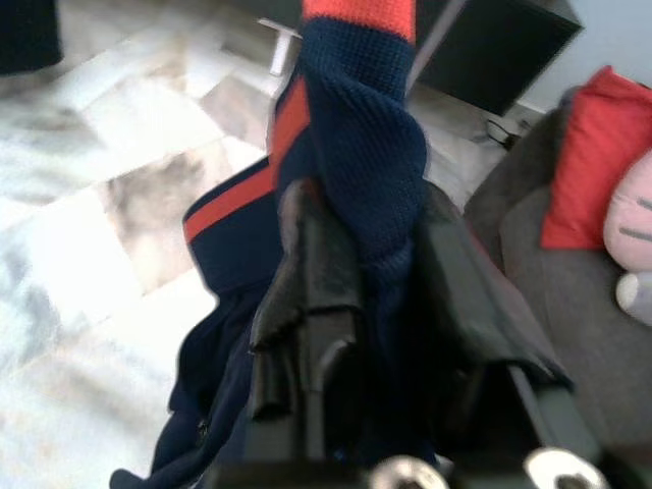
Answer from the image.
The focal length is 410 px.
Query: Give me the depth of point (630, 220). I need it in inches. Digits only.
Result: 28.5
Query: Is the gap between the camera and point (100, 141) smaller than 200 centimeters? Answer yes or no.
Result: yes
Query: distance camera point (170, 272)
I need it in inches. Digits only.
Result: 36.7
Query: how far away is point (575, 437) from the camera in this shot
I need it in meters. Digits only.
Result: 0.066
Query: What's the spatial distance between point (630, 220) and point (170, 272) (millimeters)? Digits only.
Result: 916
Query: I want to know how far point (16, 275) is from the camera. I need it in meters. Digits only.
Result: 0.819
